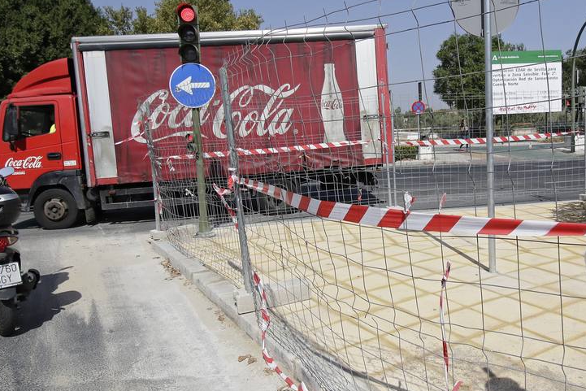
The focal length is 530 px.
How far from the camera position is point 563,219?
7.08 metres

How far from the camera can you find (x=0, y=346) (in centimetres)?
456

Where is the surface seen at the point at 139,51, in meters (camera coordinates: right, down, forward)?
(-2.67, -2.56, 9.56)

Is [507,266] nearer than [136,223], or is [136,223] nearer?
[507,266]

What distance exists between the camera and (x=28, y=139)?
1014cm

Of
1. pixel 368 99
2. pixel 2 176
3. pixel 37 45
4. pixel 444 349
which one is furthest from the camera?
pixel 37 45

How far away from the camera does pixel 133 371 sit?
3.94 metres

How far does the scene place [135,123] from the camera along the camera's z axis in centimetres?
972

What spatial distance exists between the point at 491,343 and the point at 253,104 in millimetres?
6901

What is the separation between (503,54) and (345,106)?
4.98m

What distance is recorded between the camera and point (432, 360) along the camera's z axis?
3.40 meters

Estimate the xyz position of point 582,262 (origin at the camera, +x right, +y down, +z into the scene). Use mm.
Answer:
(2986, 686, 5198)

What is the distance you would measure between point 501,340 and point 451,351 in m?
0.41

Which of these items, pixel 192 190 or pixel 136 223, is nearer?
pixel 192 190

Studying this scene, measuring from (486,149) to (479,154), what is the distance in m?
1.68

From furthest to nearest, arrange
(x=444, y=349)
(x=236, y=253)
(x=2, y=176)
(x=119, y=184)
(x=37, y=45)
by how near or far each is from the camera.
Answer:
(x=37, y=45) → (x=119, y=184) → (x=236, y=253) → (x=2, y=176) → (x=444, y=349)

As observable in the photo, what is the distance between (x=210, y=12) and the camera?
1879cm

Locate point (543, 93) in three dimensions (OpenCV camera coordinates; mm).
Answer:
(2010, -821, 4026)

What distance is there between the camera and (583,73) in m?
3.32

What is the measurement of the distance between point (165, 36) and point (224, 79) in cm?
555

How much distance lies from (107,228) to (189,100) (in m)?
4.63

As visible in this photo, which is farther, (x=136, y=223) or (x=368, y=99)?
(x=136, y=223)

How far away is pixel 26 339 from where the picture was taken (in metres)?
4.69
